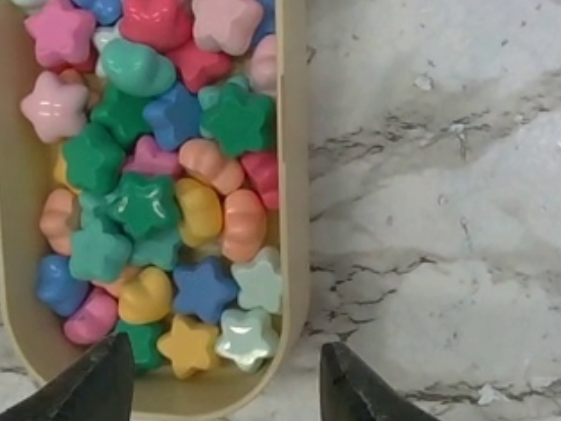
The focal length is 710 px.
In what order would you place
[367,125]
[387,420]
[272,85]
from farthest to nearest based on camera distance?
[367,125]
[272,85]
[387,420]

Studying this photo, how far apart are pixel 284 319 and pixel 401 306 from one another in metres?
0.054

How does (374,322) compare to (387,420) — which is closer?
(387,420)

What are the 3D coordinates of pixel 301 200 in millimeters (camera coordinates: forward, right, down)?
(231, 6, -3)

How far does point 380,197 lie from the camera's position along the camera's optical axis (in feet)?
0.811

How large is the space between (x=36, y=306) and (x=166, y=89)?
0.090 meters

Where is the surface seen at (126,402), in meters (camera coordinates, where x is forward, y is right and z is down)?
(0.141, -0.032, 0.039)

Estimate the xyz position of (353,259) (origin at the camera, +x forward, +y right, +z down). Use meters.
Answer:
(0.251, 0.026, 0.018)

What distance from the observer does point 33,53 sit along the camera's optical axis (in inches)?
9.68

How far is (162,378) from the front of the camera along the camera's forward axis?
0.833ft

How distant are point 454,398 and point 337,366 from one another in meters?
0.139

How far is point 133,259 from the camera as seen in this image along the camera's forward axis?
244 millimetres

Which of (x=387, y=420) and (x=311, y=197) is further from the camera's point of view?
(x=311, y=197)

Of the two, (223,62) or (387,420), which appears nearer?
(387,420)

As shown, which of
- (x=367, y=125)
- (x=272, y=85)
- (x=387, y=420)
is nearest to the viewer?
(x=387, y=420)

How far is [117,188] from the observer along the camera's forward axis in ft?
0.796

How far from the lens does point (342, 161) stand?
0.817ft

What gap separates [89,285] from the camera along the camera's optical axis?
257mm

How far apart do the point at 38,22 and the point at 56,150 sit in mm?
46

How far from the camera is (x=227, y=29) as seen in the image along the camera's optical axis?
0.219 meters

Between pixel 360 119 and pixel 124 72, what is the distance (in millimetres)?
80

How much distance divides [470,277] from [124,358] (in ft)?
0.460

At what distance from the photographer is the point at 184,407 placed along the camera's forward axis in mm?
229
